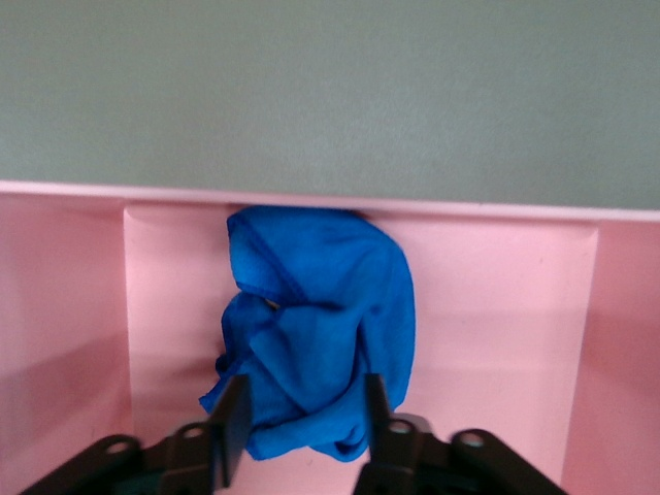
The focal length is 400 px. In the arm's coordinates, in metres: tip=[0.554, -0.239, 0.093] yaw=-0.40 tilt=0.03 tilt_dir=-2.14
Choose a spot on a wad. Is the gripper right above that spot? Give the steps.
Wad: at (304, 400)
Where the gripper would land: (312, 338)
Offset right in the image ≈ -0.004 m
Offset up in the image ≈ -0.032 m
Image right, in the arm's axes = (cos(yaw), sin(yaw)) = (cos(-0.40), sin(-0.40)) = (0.921, -0.389)
Image up, in the arm's axes = (-sin(yaw), cos(yaw)) = (0.389, 0.921)
Move = offset right * image right + offset up * image up = -0.004 * (0.921, -0.389) + (-0.032) * (0.389, 0.921) = (-0.016, -0.028) m
Target = tip + move = (0.554, -0.239) + (-0.016, -0.028) = (0.538, -0.267) m
Distance to move = sqrt((-0.016)^2 + (-0.028)^2) = 0.032 m
Lined up (within 0.02 m)? 0.032 >= 0.02, so no
